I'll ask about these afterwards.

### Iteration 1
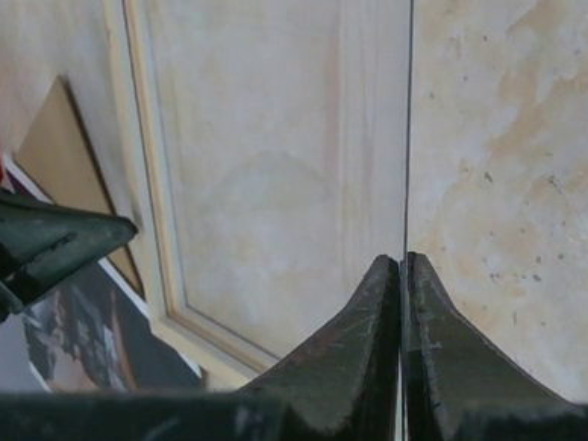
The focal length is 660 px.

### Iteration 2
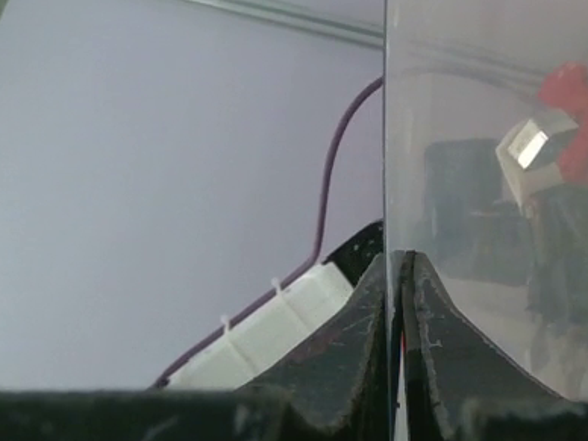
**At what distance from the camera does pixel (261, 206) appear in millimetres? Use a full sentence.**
From the lens, pixel (261, 206) is about 1001mm away.


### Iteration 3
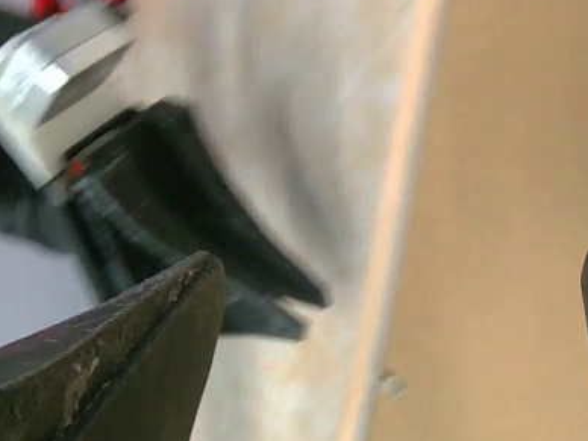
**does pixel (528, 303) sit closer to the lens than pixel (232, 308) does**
Yes.

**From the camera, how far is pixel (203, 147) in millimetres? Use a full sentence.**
From the lens, pixel (203, 147) is about 344mm away.

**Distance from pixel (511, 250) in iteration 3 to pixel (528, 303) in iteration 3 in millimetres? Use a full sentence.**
A straight line from pixel (528, 303) in iteration 3 to pixel (511, 250) in iteration 3 would be 22mm long.

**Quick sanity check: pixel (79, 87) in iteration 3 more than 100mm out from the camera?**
Yes.

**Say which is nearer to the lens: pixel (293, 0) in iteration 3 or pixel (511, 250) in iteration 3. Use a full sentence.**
Of pixel (293, 0) in iteration 3 and pixel (511, 250) in iteration 3, the camera is closer to pixel (511, 250) in iteration 3.

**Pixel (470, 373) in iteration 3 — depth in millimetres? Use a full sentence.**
The z-distance from the camera to pixel (470, 373) in iteration 3 is 287mm.

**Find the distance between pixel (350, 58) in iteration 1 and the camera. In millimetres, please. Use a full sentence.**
The distance between the lens and pixel (350, 58) in iteration 1 is 291mm.

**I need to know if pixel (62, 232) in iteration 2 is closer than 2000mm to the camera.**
Yes.

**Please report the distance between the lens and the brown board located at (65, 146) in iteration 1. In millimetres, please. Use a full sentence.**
The z-distance from the camera to the brown board located at (65, 146) in iteration 1 is 602mm.

